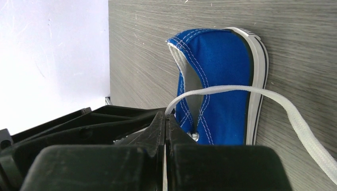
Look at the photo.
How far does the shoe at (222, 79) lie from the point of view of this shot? It's about 0.138 meters away.
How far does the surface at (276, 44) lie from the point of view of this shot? It's about 0.139 meters away.
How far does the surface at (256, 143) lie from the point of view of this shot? It's about 0.166 meters away.
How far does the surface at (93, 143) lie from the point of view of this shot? It's about 0.128 meters away.
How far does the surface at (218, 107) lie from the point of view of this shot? It's about 0.156 meters away.
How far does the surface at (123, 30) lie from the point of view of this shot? It's about 0.449 meters away.
